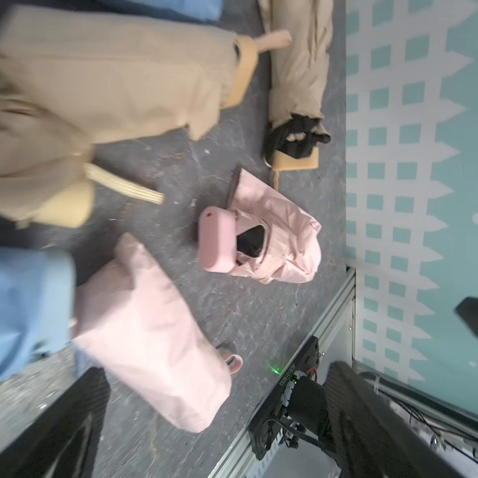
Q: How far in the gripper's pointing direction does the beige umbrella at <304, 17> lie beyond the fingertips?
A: ~10.2 inches.
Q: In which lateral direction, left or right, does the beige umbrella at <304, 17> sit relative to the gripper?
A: Right.
